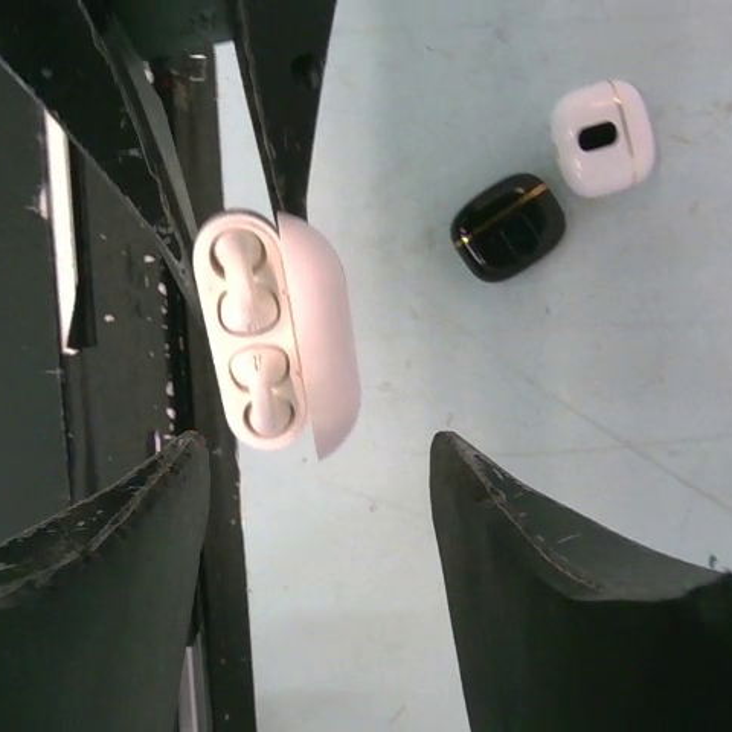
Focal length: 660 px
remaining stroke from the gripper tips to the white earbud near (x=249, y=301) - 4 cm
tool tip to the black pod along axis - 17 cm
